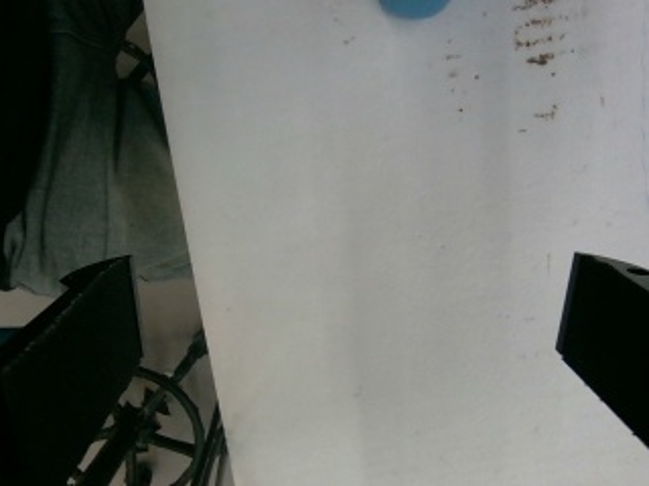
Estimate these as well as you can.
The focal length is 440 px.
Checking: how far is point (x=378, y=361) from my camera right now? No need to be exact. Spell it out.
three hundred twelve millimetres
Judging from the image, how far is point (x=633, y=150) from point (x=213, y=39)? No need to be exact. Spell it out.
two hundred seventy-four millimetres
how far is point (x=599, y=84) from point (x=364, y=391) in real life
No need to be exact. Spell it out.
two hundred fifty-two millimetres
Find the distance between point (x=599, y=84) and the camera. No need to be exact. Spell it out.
two hundred eighty-one millimetres
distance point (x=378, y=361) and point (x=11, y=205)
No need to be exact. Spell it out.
three hundred twenty-three millimetres
